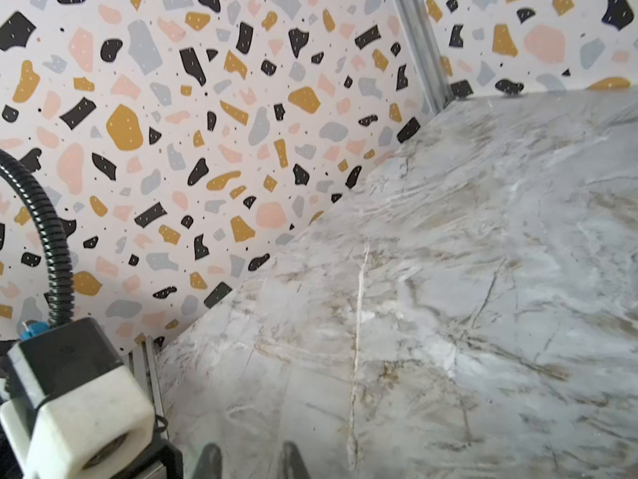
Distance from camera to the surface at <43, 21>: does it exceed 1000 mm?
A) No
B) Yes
A)
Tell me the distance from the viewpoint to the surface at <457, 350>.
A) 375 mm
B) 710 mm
A)
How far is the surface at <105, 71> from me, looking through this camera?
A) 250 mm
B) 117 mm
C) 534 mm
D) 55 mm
C)
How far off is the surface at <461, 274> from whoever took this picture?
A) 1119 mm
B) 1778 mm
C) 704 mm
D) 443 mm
D)
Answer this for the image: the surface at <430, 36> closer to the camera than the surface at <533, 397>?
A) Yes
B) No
B)
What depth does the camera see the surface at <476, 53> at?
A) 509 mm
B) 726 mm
B)
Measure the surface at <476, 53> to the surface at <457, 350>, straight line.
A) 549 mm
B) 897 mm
A)
